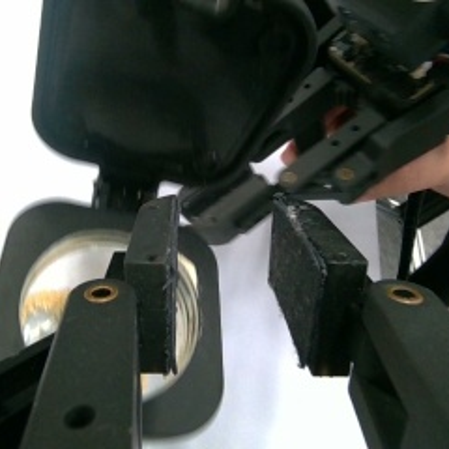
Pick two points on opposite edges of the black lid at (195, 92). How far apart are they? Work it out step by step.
Physical size ≈ 7.6 cm
Opposite edges: (34, 92), (290, 92)
Size in pixels = 290 - 34 = 256 px
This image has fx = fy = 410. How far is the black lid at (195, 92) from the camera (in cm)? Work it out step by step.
Depth = focal length * physical size / size in pixels = 410 * 7.6 / 256 = 12.2 cm
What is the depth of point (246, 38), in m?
0.108
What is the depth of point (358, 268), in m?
0.073
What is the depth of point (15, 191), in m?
0.227
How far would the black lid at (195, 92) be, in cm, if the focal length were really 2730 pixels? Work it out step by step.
Depth = focal length * physical size / size in pixels = 2730 * 7.6 / 256 = 81.0 cm
